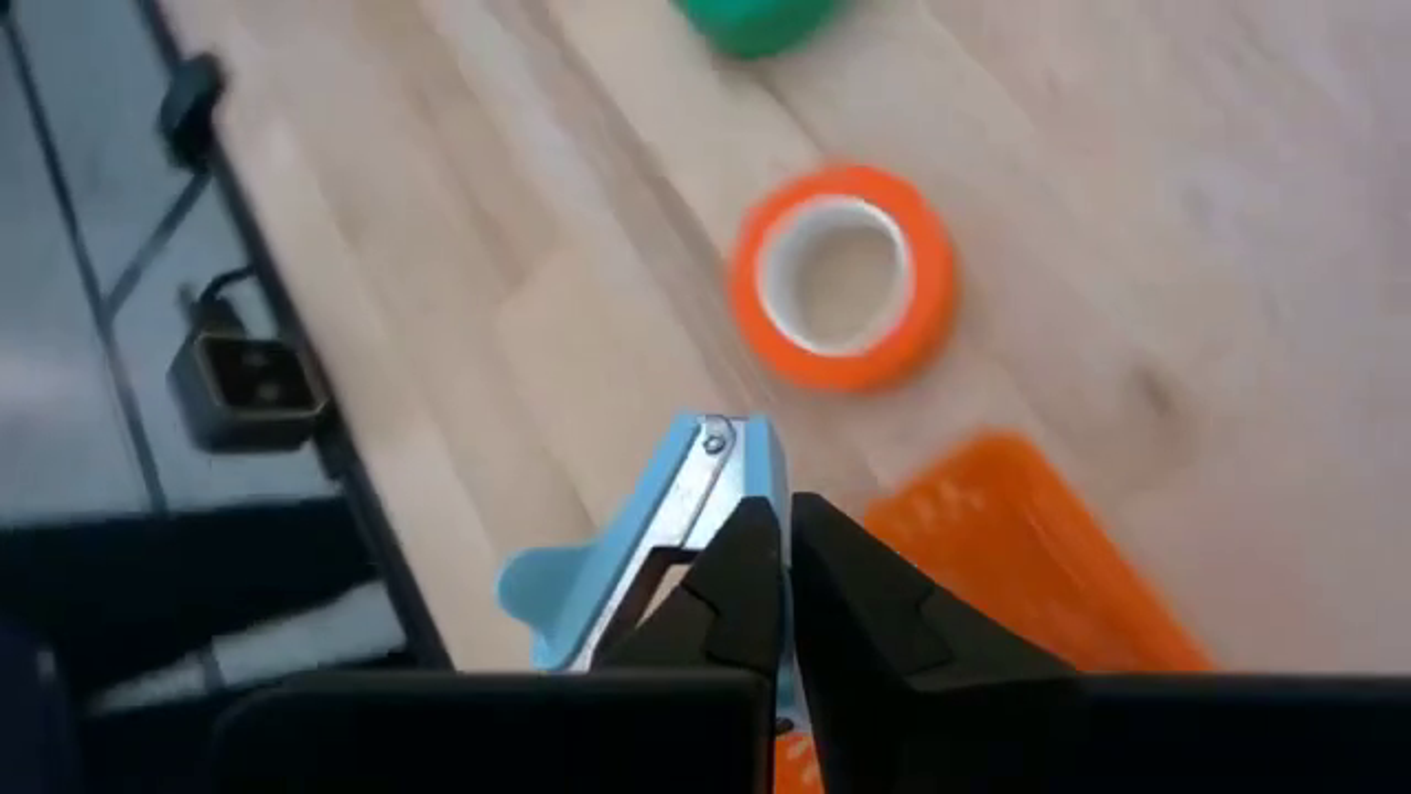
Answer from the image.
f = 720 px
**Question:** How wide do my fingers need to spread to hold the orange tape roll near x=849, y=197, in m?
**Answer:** About 0.06 m.

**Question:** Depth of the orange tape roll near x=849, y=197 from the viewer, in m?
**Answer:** It's about 0.20 m away.

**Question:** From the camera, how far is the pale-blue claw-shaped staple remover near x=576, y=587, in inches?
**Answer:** The pale-blue claw-shaped staple remover near x=576, y=587 sits about 5 in away.

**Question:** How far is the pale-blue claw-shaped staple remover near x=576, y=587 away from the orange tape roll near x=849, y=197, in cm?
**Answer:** It comes to 13 cm.

